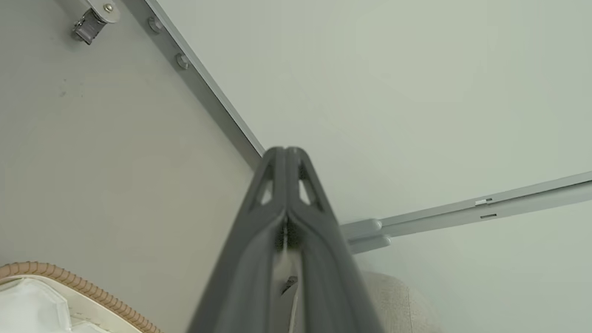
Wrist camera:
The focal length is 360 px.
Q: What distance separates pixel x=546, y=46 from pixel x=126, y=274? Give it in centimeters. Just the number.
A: 76.4
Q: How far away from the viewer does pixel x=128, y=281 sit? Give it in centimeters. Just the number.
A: 54.8
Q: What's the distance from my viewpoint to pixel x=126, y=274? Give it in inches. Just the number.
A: 21.7
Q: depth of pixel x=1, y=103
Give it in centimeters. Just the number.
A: 44.5
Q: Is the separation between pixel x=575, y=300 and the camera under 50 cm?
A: No
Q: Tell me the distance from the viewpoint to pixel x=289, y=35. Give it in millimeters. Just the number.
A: 649
